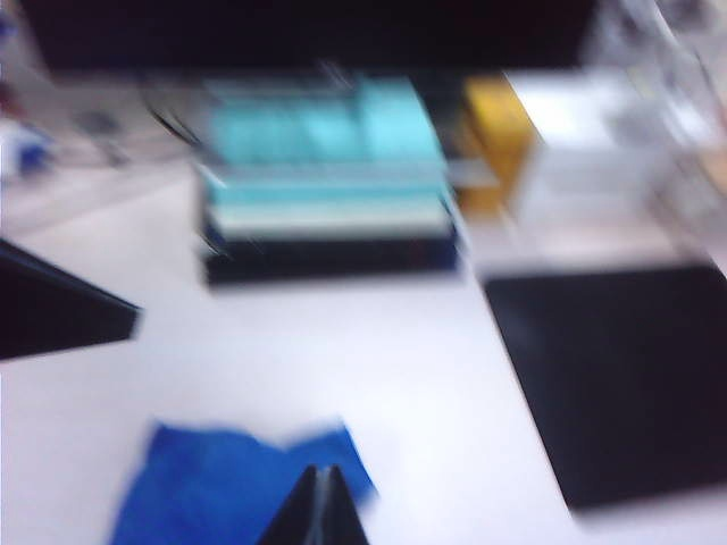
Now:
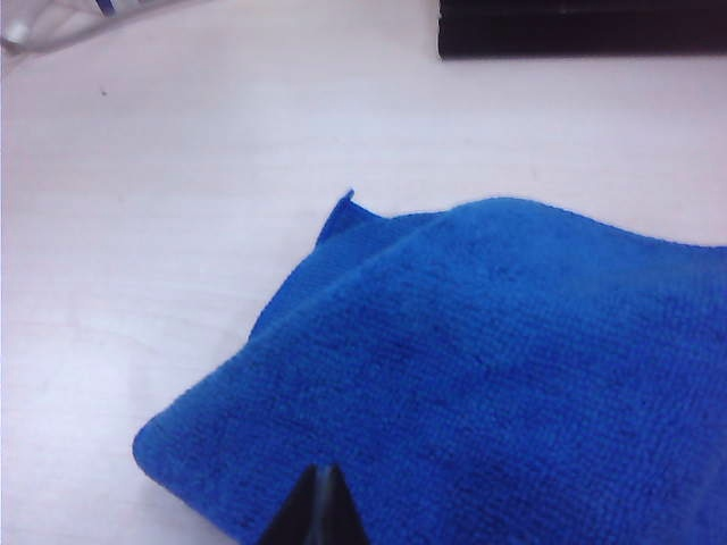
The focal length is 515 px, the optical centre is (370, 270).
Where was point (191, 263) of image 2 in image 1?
[66, 469]
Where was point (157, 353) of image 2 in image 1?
[60, 529]
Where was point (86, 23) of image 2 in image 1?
out of view
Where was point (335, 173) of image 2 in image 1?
[147, 390]
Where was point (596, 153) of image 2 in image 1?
[290, 362]
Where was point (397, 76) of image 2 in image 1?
[180, 308]
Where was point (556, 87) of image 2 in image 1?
[273, 314]
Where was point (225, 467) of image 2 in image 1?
out of view
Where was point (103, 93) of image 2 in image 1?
out of view
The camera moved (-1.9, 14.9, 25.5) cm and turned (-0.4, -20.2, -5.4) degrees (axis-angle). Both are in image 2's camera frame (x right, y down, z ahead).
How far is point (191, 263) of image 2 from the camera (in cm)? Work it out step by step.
Same point in image 1: (66, 469)
Lens distortion: small
With the camera's turn undone = (66, 469) rotated by (0.4, 20.2, 5.4) degrees = (262, 422)
Parallax in y = 422 - 263 = 159 px
Pixels from centre = 422 - 270 = 152 px
Depth = (focal length * move down - pixels from centre * move ahead) / parallax = (515 * 14.9 - 152 * 25.5) / 159 = (7673.5 - 3876) / 159 = 3797.5 / 159 = 23.9 cm
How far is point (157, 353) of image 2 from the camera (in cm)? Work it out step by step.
Same point in image 1: (60, 529)
Lens distortion: small
With the camera's turn undone = (60, 529) rotated by (0.4, 20.2, 5.4) degrees = (253, 472)
Parallax in y = 472 - 353 = 119 px
Pixels from centre = 472 - 270 = 202 px
Depth = (focal length * move down - pixels from centre * move ahead) / parallax = (515 * 14.9 - 202 * 25.5) / 119 = (7673.5 - 5151) / 119 = 2522.5 / 119 = 21.2 cm
